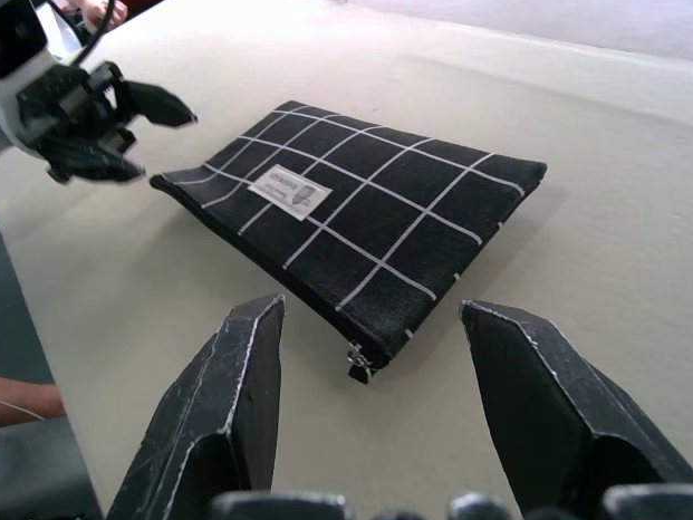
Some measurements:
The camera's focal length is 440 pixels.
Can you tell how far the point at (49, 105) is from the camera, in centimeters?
It's about 24.9cm away.
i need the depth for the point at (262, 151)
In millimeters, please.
Its depth is about 293mm.
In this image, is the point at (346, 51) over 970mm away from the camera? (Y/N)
N.
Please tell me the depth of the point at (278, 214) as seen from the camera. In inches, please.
Roughly 9.5in from the viewpoint.
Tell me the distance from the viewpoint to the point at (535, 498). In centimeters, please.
The point at (535, 498) sits about 6.9cm away.
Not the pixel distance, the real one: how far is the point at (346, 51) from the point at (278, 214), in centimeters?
The distance is about 25.8cm.
